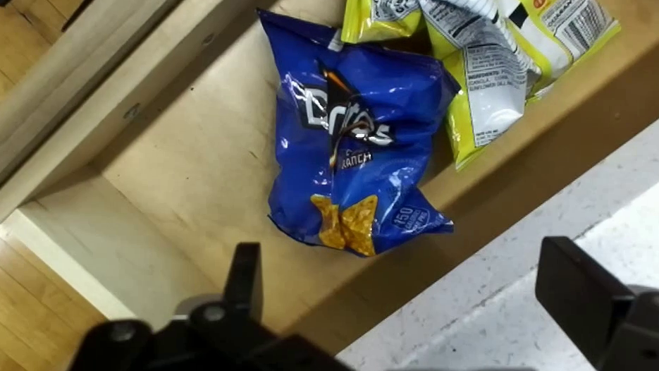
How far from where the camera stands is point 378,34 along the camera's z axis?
270mm

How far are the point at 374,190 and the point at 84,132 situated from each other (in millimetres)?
145

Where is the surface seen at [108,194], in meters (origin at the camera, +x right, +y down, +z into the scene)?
(-0.145, 0.006, 0.333)

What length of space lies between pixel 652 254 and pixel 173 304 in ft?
0.81

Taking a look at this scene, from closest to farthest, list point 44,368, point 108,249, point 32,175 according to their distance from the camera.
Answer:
point 32,175, point 108,249, point 44,368

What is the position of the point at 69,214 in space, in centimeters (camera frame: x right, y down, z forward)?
(-14.8, 1.7, 28.6)

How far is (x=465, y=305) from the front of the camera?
0.21m

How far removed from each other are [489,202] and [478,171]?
0.02 m

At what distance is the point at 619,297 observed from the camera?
128 mm

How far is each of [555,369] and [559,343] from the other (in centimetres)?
1.2

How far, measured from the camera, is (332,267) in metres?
0.36

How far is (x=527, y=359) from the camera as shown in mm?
208

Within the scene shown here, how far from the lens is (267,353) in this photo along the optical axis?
0.307ft

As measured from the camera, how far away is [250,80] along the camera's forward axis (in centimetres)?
32.6

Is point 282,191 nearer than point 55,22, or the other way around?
point 282,191

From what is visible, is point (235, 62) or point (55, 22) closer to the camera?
point (235, 62)

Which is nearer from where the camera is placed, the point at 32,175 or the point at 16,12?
the point at 32,175

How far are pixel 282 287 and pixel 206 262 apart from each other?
5.7 cm

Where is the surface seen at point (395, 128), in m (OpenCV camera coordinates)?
(0.032, -0.028, 0.263)

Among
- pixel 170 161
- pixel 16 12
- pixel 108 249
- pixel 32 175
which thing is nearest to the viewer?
pixel 32 175

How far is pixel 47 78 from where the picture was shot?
0.22 m

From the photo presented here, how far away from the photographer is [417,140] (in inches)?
10.44

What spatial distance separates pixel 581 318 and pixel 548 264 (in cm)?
2.2
